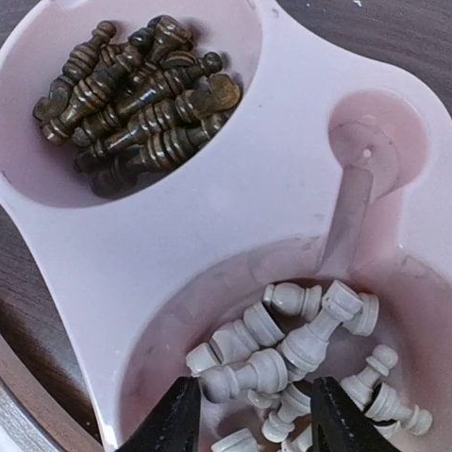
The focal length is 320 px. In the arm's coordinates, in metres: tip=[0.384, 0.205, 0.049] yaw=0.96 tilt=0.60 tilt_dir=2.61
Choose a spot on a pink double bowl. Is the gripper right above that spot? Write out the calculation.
Pink double bowl: at (326, 182)
Spot straight below the gripper: (256, 388)
Error right in the image ~ 0.022 m
Error up in the image ~ 0.063 m
Image right, in the arm's axes = (cos(yaw), sin(yaw)) = (cos(0.96), sin(0.96)) = (0.574, 0.819)
Image up, in the arm's axes = (-sin(yaw), cos(yaw)) = (-0.819, 0.574)
Move = error right * image right + error up * image up = 0.022 * (0.574, 0.819) + 0.063 * (-0.819, 0.574) = (-0.039, 0.054) m
Goal = tip + move = (0.384, 0.205) + (-0.039, 0.054) = (0.345, 0.259) m
Distance to move = sqrt((-0.039)**2 + 0.054**2) = 0.067 m
Lined up (within 0.02 m)? 0.067 >= 0.02, so no
